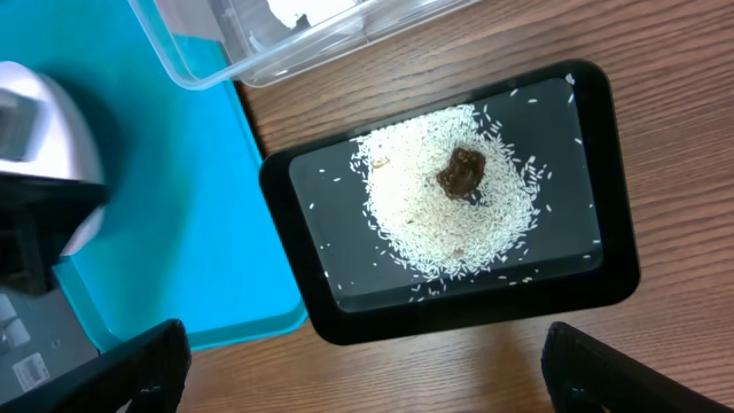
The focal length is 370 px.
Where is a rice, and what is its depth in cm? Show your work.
Location: (479, 228)
Edges: (426, 115), (475, 272)
Apparent size = sqrt((475 - 426)^2 + (272 - 115)^2) = 164 px
Real size: about 14.6 cm
Depth = focal length * real size / apparent size = 370 * 14.6 / 164 = 32.9 cm
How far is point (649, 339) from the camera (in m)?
0.32
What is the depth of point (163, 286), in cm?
41.7
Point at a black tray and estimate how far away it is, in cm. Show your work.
Location: (579, 262)
Edges: (295, 274), (622, 172)
Apparent size = sqrt((622 - 295)^2 + (274 - 172)^2) = 343 px
Real size: about 27.7 cm
Depth = focal length * real size / apparent size = 370 * 27.7 / 343 = 29.9 cm
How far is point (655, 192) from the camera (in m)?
0.29
